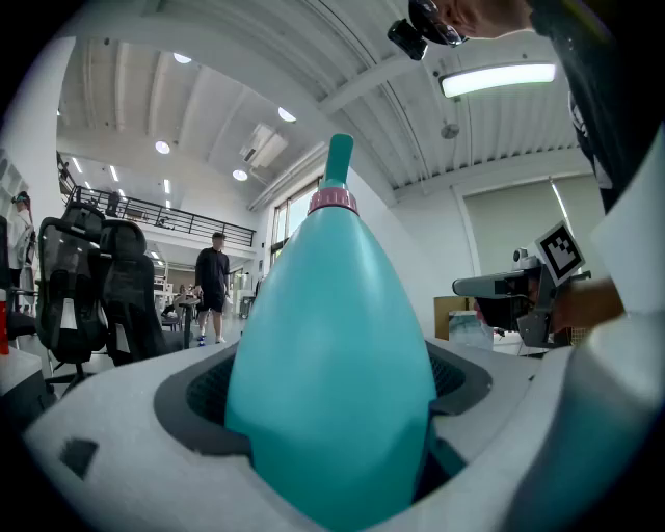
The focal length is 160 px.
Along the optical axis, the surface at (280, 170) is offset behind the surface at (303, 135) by 4.1 feet.
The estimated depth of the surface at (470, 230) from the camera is 6.0 feet.
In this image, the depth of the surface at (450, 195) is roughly 6.7 feet.
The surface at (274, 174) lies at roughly 16.7 feet from the camera.
